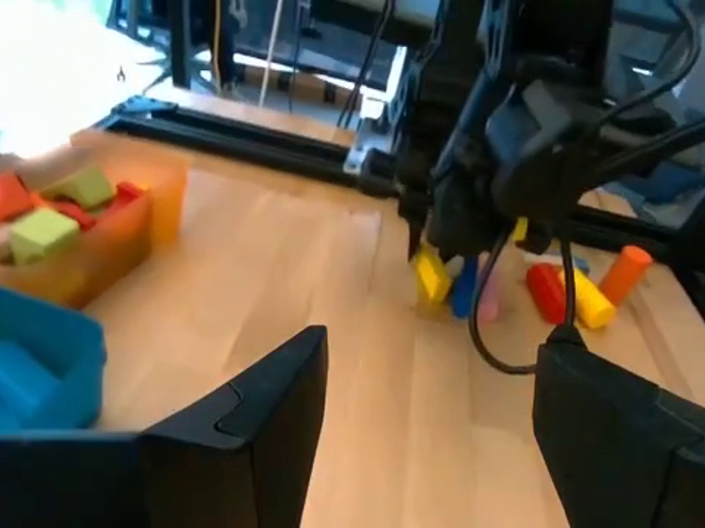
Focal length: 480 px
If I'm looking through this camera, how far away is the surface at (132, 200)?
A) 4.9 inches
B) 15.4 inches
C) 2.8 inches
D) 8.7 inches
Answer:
B) 15.4 inches
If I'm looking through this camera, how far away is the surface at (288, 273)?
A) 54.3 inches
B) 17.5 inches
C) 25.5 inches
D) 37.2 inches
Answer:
B) 17.5 inches
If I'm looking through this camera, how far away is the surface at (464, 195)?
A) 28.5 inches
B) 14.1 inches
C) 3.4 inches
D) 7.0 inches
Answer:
B) 14.1 inches
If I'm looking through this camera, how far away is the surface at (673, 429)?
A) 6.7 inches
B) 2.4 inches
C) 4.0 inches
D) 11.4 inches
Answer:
B) 2.4 inches
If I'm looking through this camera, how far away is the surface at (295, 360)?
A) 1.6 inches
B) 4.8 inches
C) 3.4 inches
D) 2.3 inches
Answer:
C) 3.4 inches
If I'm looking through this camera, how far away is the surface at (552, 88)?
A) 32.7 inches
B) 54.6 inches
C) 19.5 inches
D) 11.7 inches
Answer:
D) 11.7 inches
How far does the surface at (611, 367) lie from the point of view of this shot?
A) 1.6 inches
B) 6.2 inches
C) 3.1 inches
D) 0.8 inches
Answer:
C) 3.1 inches
